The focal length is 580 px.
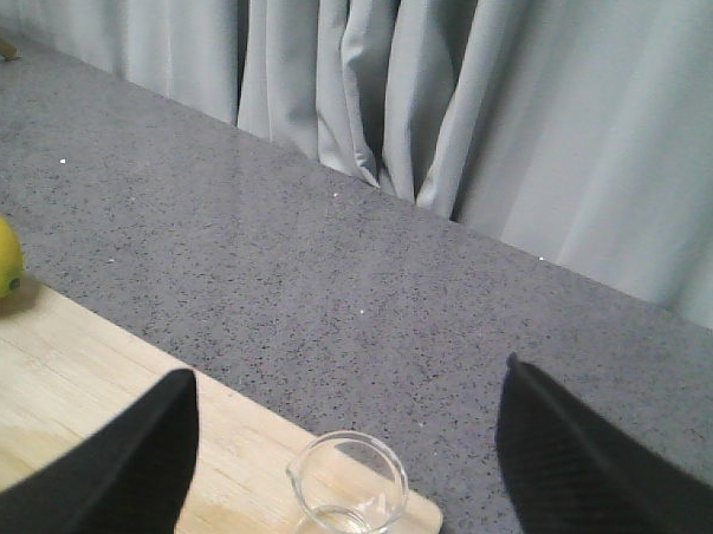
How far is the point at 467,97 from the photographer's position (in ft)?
1.714

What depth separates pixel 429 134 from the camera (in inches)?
22.64

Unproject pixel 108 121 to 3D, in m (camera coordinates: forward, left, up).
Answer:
(0.652, 0.279, 0.165)

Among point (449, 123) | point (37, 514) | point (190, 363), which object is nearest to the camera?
point (37, 514)

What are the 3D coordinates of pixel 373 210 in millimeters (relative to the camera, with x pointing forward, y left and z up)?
(586, -17, 57)

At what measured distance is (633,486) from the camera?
0.246ft

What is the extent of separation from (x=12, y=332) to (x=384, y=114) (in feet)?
1.230

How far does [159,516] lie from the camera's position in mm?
92

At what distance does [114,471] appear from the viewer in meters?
0.078

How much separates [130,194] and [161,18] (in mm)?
278

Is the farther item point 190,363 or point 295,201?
point 295,201

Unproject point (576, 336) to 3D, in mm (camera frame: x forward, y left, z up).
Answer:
(476, -179, -56)

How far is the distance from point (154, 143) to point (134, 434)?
1.949 ft

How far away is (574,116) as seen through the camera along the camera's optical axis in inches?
19.99

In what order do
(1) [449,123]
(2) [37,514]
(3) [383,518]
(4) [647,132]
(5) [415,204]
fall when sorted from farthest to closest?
1. (5) [415,204]
2. (1) [449,123]
3. (4) [647,132]
4. (3) [383,518]
5. (2) [37,514]

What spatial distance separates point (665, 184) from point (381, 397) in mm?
301

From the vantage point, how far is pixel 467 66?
1.676ft

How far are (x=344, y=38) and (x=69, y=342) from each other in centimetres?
35.7

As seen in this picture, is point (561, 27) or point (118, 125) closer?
point (561, 27)

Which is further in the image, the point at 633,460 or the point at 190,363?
the point at 190,363

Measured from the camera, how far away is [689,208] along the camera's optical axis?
0.484 metres

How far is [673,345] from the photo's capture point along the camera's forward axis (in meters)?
0.486

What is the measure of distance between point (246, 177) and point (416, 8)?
23.5 centimetres
